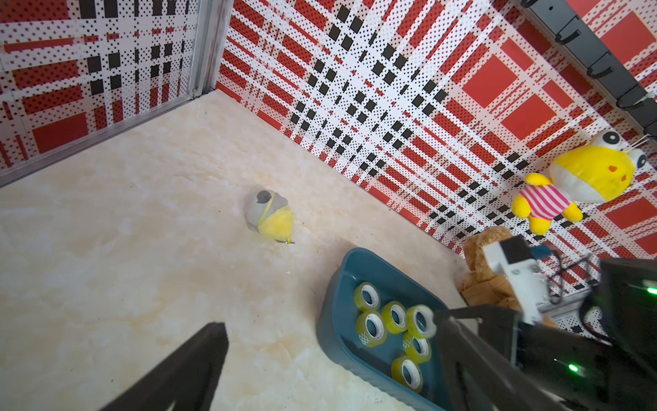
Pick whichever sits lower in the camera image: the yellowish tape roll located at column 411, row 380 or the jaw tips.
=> The yellowish tape roll located at column 411, row 380
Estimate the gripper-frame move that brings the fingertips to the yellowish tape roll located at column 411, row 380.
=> 12.6 centimeters to the right, 31.1 centimeters down and 14.5 centimeters forward
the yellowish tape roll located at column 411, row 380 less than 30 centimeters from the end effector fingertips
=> No
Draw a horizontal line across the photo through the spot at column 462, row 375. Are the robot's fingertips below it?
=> No
